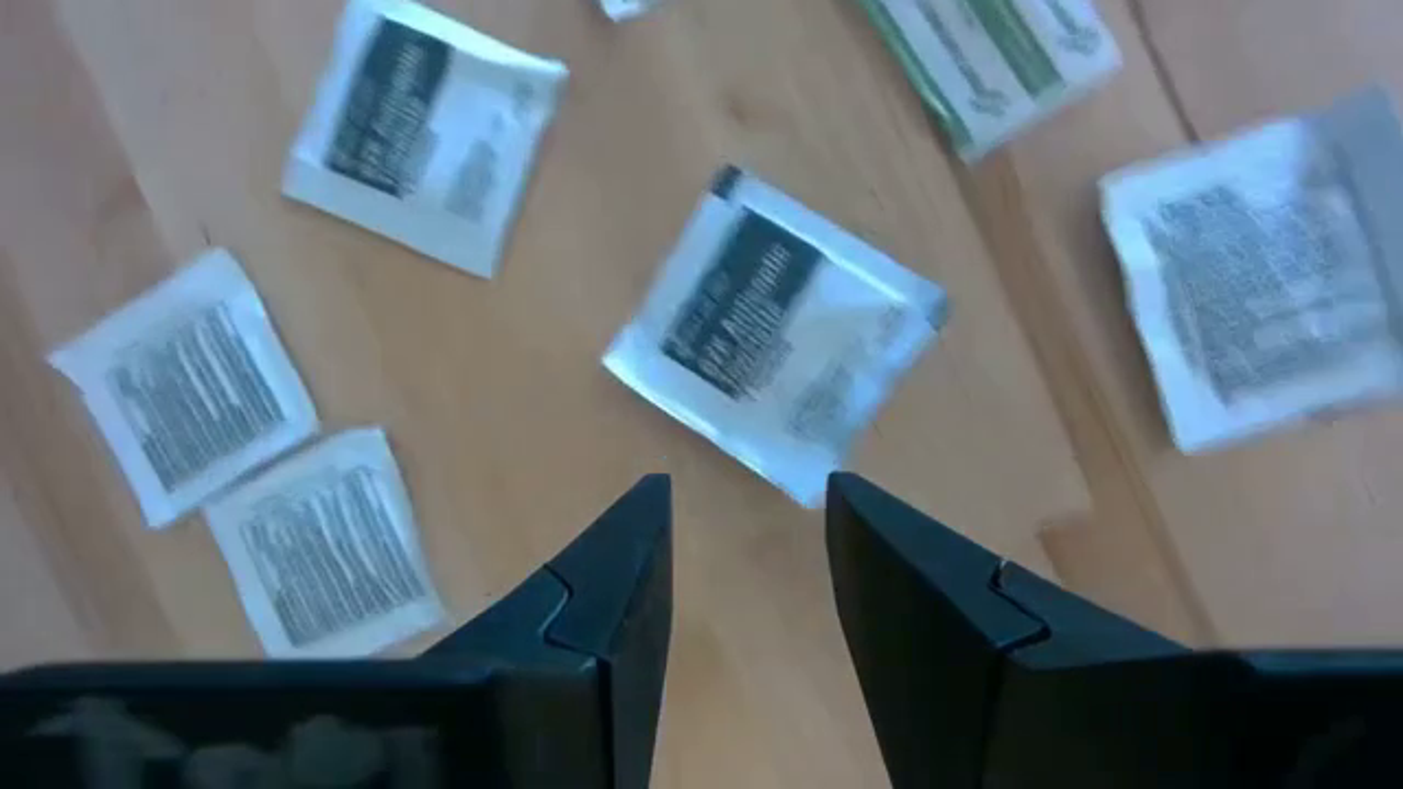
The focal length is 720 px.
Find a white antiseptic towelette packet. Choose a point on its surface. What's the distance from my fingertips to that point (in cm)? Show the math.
Where the fingertips would meet: pixel (767, 511), depth ≈ 10.9 cm
White antiseptic towelette packet: pixel (183, 371), depth ≈ 17.7 cm
Ahead = object depth - fingertip depth = 17.7 - 10.9 = 6.8 cm
Right of the fingertips ≈ -13.9 cm
Down from the fingertips ≈ -2.3 cm
Distance = √(ahead² + right² + down²) = √(6.8² + (-13.9)² + (-2.3)²) = 15.6 cm
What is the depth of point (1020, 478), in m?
0.150
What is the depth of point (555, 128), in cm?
16.0
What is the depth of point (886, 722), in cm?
8.5
